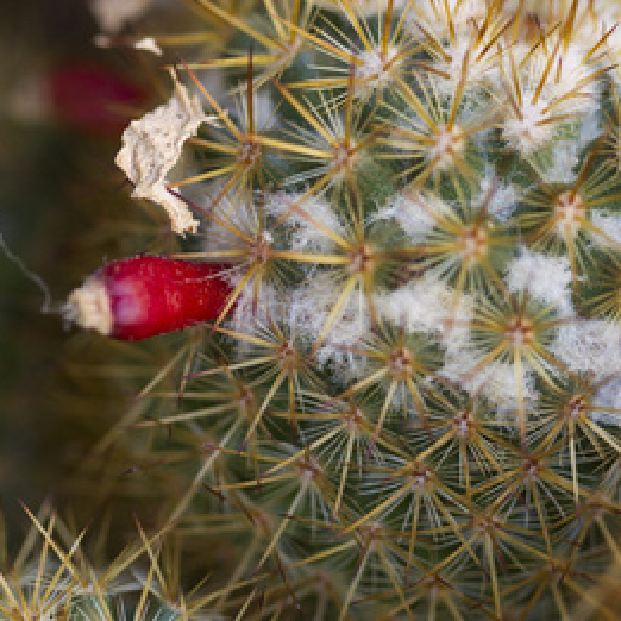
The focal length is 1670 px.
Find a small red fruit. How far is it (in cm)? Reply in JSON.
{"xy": [148, 296], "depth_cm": 12.1}
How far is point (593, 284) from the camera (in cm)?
12.2
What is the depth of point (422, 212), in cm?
12.1
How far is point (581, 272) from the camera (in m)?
0.122
